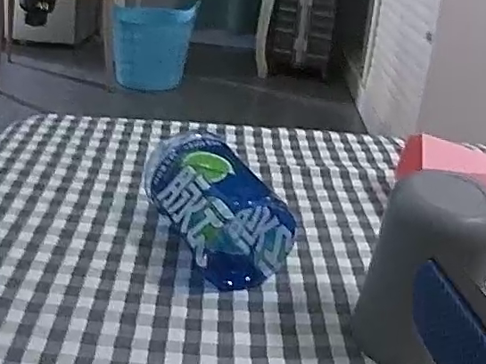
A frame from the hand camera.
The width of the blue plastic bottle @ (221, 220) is 6.3 centimeters.
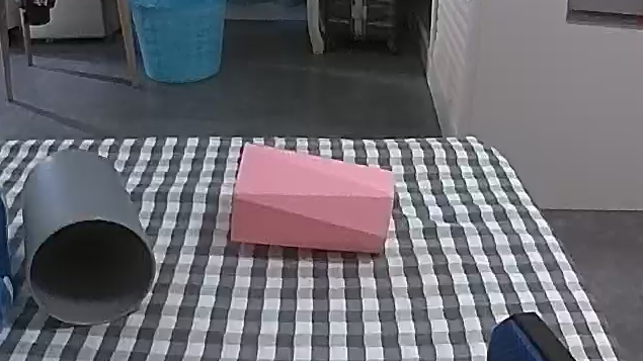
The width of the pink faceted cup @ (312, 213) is 5.7 centimeters.
